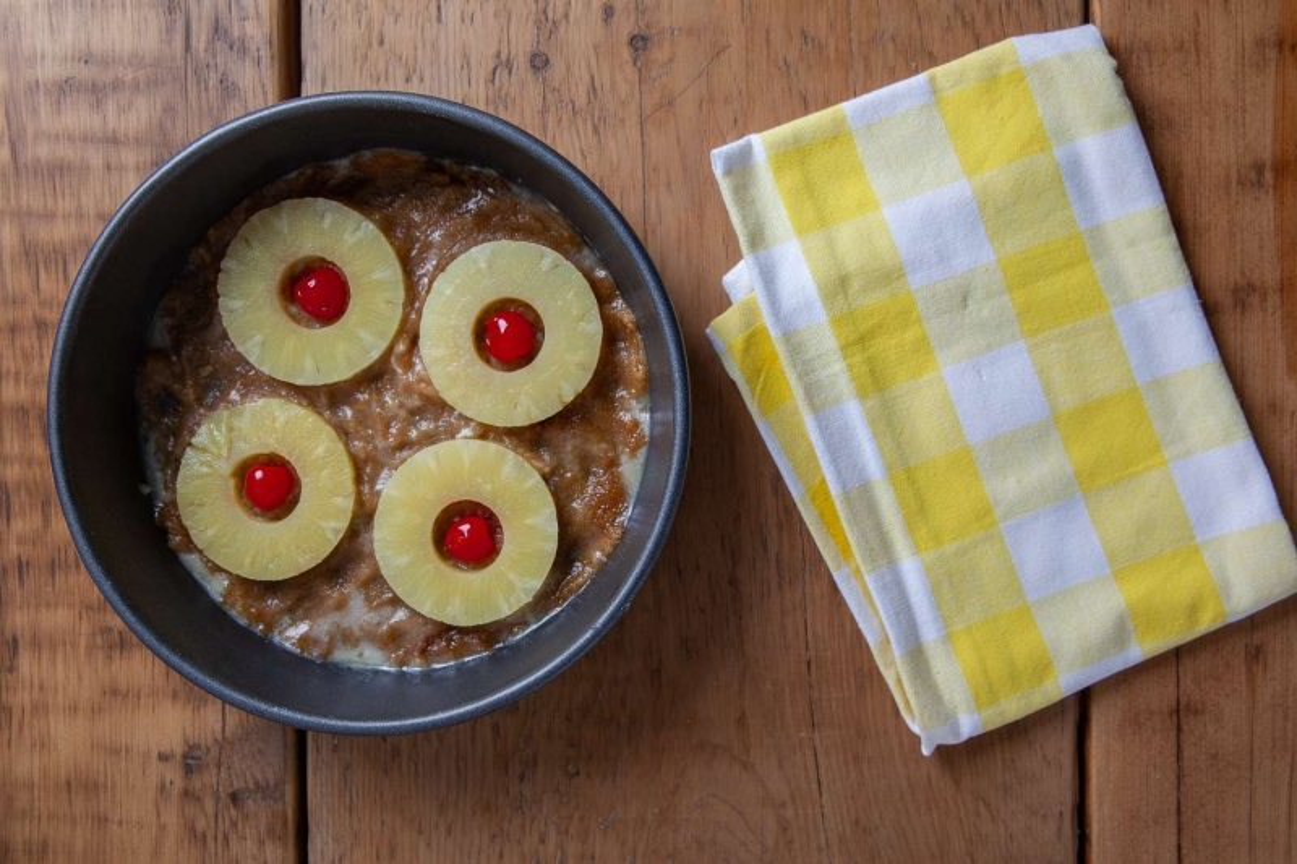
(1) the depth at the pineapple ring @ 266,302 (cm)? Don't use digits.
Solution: Fifty-six centimetres.
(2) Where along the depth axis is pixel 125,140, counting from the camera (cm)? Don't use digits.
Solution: Sixty centimetres.
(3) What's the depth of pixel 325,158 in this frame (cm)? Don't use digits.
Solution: Fifty-seven centimetres.
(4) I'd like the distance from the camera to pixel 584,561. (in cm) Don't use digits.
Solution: Fifty-seven centimetres.
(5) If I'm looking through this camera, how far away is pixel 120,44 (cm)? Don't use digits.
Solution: Fifty-nine centimetres.
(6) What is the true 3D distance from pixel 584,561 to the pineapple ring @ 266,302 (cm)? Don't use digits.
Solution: Seventeen centimetres.
